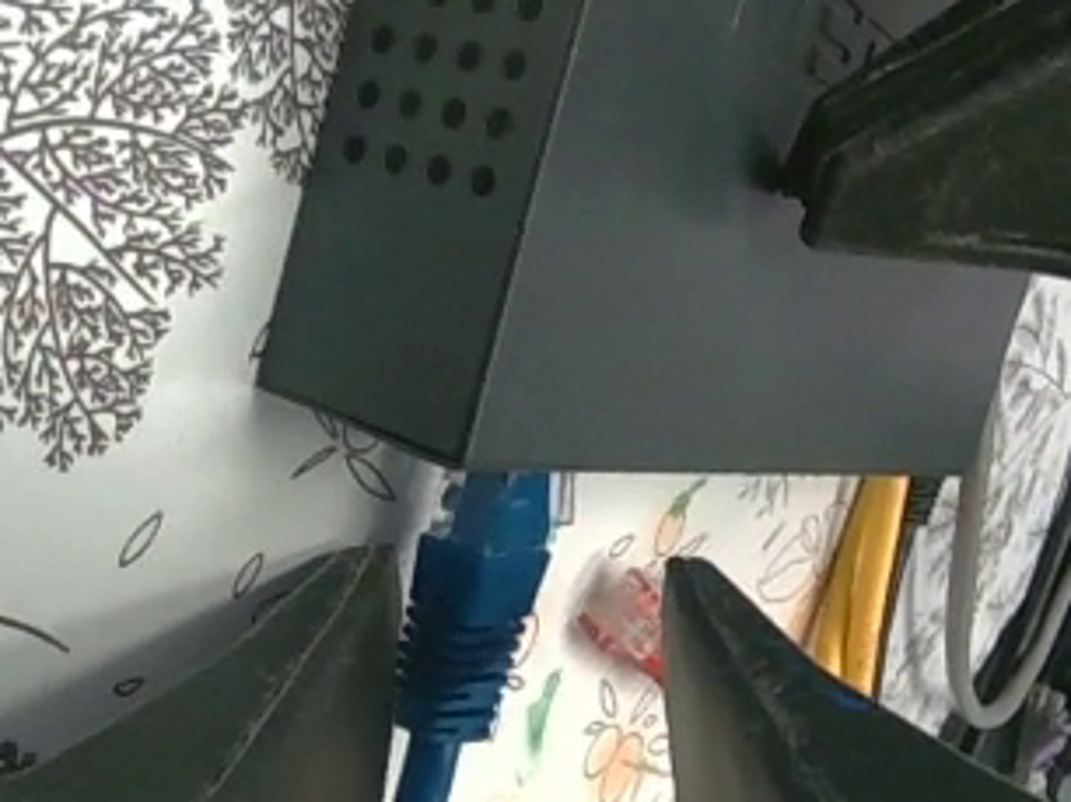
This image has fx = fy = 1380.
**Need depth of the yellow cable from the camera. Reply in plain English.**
The camera is 0.276 meters from the yellow cable.

